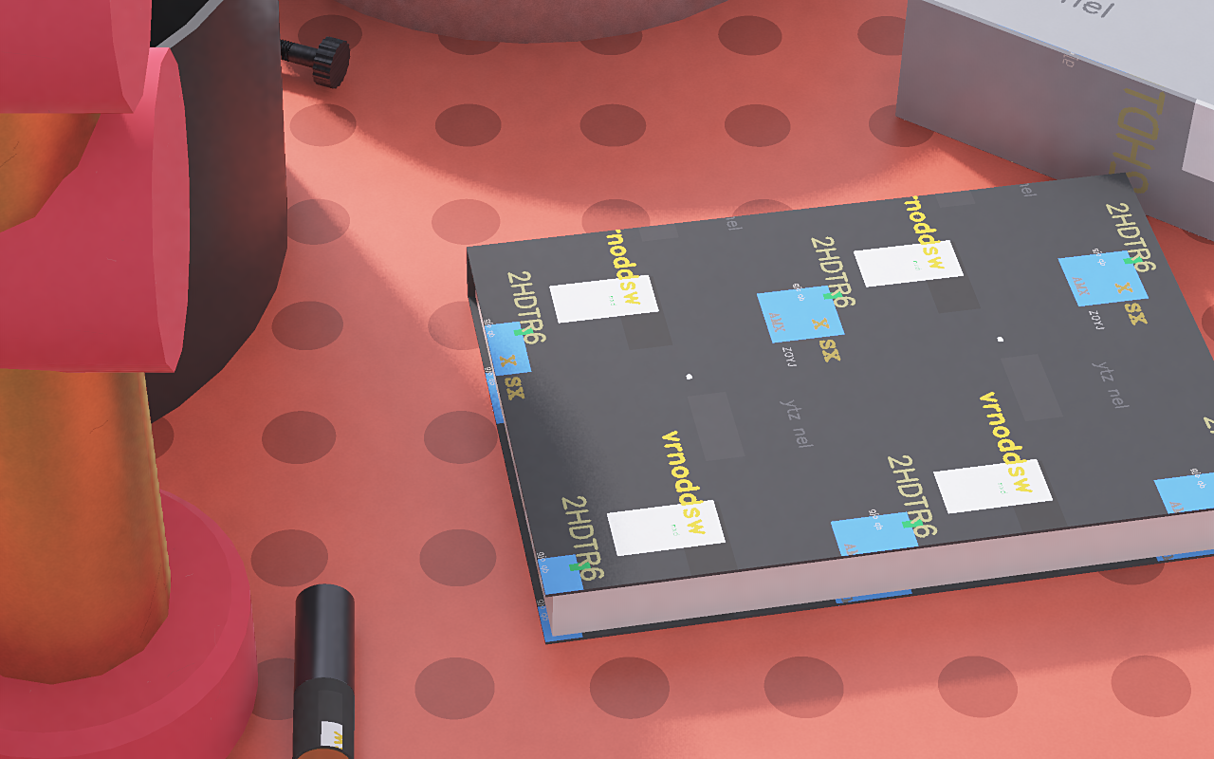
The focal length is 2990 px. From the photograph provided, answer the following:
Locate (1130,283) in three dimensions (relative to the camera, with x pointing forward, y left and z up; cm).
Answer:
(79.4, -13.9, 2.6)

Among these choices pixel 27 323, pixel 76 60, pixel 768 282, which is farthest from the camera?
pixel 768 282

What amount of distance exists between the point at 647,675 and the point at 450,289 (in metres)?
0.145

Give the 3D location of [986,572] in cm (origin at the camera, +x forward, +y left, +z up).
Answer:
(74.0, -9.4, -4.8)

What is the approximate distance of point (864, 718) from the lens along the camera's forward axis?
71.1 cm

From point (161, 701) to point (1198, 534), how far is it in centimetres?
26.1

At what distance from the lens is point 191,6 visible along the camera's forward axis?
2.799 feet

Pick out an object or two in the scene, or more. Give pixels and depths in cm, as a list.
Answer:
- bolt (321, 60): 86.6 cm
- battery (323, 674): 70.0 cm

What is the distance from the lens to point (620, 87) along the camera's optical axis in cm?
87.8

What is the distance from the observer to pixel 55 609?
65.3 cm

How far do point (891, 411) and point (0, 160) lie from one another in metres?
0.277

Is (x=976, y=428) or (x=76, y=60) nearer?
(x=76, y=60)

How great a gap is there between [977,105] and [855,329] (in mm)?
103

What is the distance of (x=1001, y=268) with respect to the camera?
0.797 metres

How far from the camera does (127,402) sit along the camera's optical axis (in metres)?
0.630

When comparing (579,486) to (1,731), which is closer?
(1,731)

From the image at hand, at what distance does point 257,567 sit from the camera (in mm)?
742

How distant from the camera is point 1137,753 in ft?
2.314
